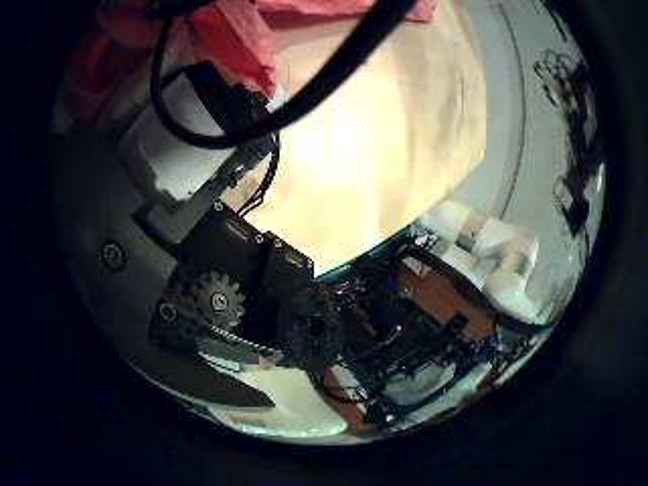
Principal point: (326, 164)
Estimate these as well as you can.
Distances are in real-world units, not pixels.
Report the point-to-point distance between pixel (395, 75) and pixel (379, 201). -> approx 0.173 m
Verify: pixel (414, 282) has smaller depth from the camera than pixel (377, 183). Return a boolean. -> false
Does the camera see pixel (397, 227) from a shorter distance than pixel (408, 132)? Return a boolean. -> false
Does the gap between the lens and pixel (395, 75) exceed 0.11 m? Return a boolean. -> true
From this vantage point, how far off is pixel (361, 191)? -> That's 0.191 m.
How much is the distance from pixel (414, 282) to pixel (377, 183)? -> I get 1.530 m.
